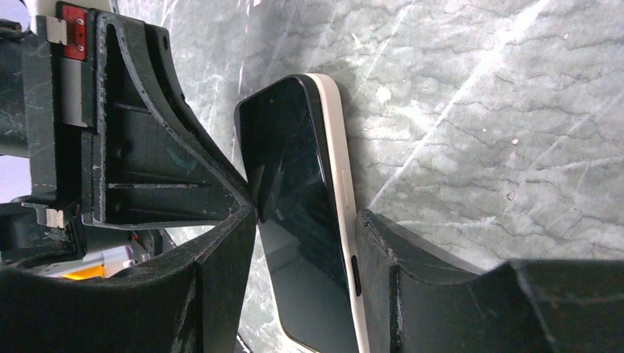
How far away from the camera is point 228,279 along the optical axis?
4.11 inches

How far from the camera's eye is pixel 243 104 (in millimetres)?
181

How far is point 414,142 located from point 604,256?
0.070 metres

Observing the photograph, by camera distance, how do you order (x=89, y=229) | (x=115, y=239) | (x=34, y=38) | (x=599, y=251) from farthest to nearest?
(x=115, y=239) > (x=89, y=229) > (x=34, y=38) > (x=599, y=251)

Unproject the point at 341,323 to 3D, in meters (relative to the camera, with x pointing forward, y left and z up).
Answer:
(0.157, -0.011, -0.073)

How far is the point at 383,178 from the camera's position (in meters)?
0.145

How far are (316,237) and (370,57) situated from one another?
0.087 meters

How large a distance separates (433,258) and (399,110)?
0.069 metres

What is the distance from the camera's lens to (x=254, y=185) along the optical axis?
0.186 m

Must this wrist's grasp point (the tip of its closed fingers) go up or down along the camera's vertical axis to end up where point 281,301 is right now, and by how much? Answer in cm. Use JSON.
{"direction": "down", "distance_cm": 5.9}

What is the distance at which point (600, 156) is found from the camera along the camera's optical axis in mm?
90

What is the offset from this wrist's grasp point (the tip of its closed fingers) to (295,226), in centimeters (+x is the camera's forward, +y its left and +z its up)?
(1.8, 0.6, -0.8)

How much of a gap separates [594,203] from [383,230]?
0.202 ft

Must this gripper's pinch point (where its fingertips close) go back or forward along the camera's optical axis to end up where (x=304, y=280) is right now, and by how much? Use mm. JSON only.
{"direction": "forward", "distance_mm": 22}

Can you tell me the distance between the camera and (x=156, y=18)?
317 mm

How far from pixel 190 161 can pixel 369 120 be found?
0.095 metres

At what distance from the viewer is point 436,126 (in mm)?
124

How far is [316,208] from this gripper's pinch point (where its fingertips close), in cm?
0.6

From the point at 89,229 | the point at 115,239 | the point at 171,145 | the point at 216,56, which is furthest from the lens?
the point at 115,239

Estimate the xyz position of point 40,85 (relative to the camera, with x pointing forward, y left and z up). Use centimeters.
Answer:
(12.7, 11.1, 3.6)

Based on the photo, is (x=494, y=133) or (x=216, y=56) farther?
(x=216, y=56)

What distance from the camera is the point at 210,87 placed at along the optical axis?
0.825ft

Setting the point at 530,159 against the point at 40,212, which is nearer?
the point at 530,159

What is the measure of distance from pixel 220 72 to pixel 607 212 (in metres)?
0.232

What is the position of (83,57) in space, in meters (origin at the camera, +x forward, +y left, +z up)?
(0.131, 0.097, 0.049)

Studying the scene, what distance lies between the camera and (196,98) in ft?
0.896
